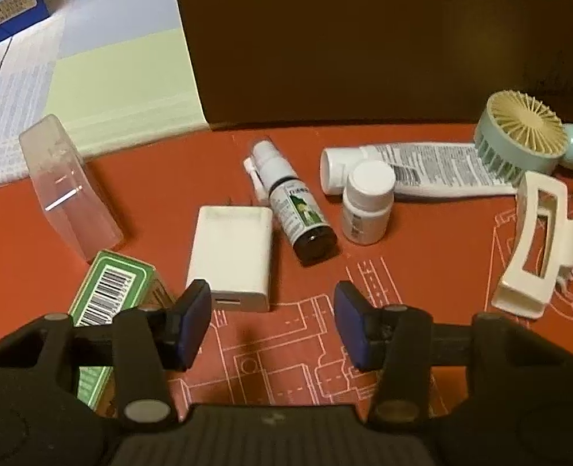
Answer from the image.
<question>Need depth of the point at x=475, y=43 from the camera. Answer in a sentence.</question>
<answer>From where the picture was taken, the point at x=475, y=43 is about 224 millimetres away.</answer>
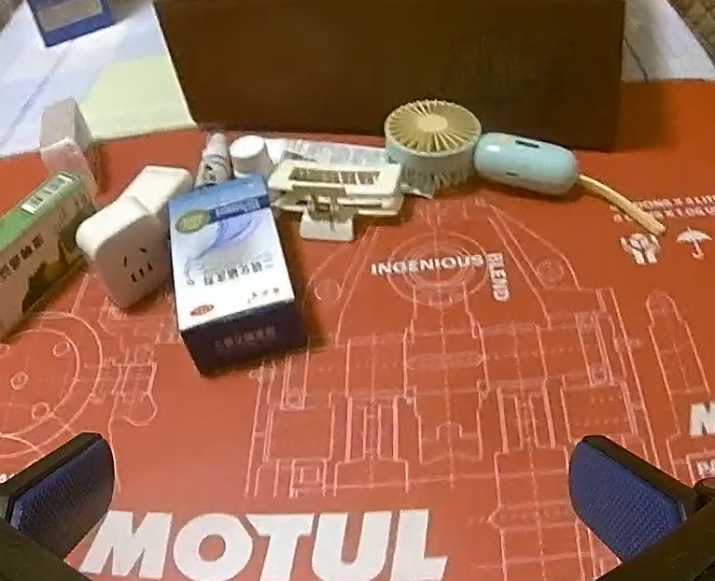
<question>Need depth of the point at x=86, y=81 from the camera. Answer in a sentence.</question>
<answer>From where the picture was taken, the point at x=86, y=81 is about 659 millimetres away.</answer>
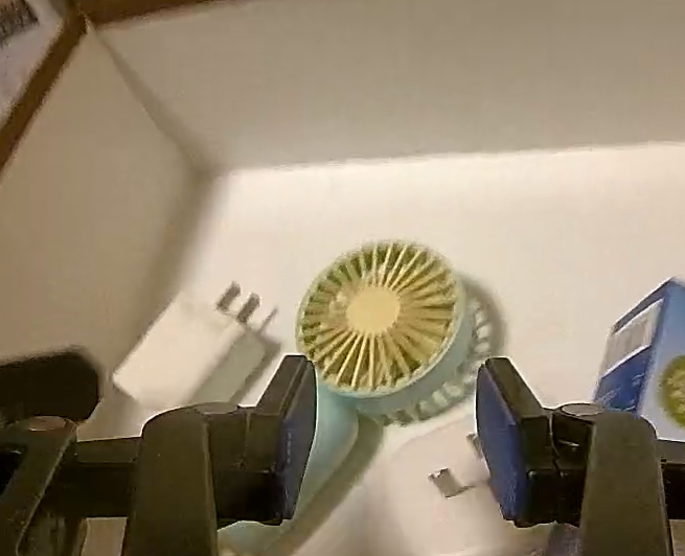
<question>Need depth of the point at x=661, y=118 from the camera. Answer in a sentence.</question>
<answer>From where the picture was taken, the point at x=661, y=118 is about 297 millimetres away.</answer>
